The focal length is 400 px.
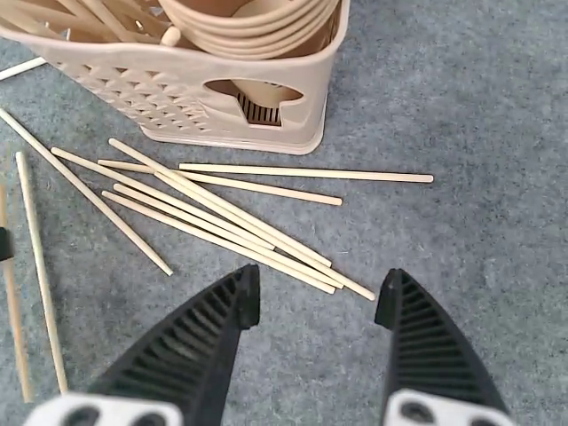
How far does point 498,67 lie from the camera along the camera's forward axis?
1.042ft

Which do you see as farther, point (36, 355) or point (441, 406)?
point (36, 355)

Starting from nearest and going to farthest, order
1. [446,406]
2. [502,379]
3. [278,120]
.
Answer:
[446,406]
[278,120]
[502,379]

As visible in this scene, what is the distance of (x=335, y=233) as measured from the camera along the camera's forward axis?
0.307 metres

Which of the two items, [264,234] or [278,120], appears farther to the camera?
[264,234]

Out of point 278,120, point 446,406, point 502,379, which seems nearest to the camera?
point 446,406

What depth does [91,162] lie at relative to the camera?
31.2cm

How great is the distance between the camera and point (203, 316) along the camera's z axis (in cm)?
10.4

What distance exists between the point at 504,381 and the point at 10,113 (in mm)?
435

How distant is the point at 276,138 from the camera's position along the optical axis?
0.281 metres

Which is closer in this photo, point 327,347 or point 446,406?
point 446,406

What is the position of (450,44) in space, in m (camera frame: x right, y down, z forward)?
(0.125, -0.134, 0.320)

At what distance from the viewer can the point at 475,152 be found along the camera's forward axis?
0.311 meters

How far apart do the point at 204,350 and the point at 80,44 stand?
143 mm

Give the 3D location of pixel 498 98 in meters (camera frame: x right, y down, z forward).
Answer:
(0.161, -0.090, 0.315)

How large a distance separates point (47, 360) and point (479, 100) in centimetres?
38.7

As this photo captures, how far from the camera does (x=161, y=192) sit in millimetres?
311

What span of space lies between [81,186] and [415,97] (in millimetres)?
270

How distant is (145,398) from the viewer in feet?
0.261

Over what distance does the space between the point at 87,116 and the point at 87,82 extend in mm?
126

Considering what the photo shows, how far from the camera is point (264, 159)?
12.39 inches

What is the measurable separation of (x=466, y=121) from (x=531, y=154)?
0.182ft

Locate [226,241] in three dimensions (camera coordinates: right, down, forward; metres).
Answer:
(-0.051, 0.022, 0.306)
